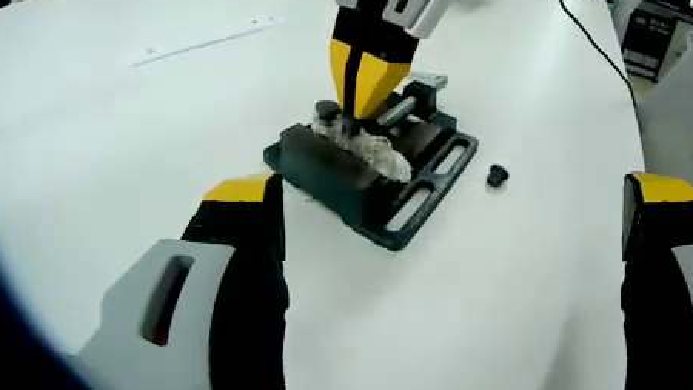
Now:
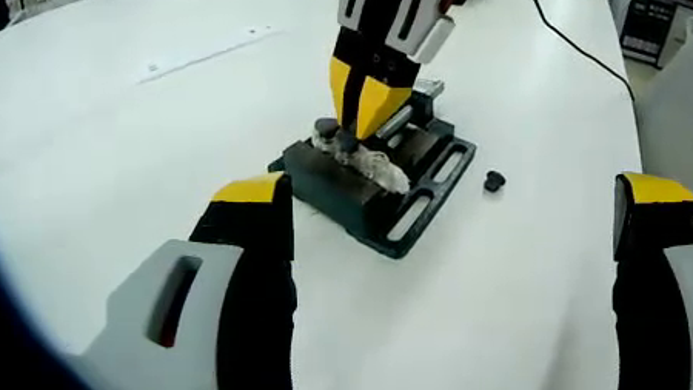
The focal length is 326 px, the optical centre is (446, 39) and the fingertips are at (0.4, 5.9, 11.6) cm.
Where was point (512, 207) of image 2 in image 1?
[515, 203]
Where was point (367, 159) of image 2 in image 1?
[368, 144]
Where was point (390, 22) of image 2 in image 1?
out of view
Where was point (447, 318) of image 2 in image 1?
[447, 313]
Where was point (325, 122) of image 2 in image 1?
[325, 105]
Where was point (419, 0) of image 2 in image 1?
out of view
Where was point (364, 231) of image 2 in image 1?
[361, 221]
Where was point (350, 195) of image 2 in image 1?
[349, 179]
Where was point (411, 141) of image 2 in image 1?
[413, 132]
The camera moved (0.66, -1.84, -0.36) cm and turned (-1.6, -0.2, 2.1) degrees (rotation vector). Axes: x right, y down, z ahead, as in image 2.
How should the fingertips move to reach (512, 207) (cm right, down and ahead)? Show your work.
Match in image 1: (515, 203)
Lens distortion: too large to triangulate
Estimated depth ≈ 25.6 cm
Right of the camera ≈ 5.8 cm
Down from the camera ≈ 14.8 cm
From the fingertips = (right, down, depth) − fingertips = (5.8, 14.8, 25.6) − (0.4, 5.9, 11.6) = (5.4, 8.9, 14.0) cm
Would the fingertips close on that exact spot? no
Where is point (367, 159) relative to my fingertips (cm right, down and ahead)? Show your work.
Match in image 1: (368, 144)
Lens distortion: too large to triangulate
Estimated depth ≈ 21.7 cm
Right of the camera ≈ -5.7 cm
Down from the camera ≈ 8.6 cm
From the fingertips = (right, down, depth) − fingertips = (-5.7, 8.6, 21.7) − (0.4, 5.9, 11.6) = (-6.1, 2.7, 10.1) cm
Would the fingertips close on that exact spot? no
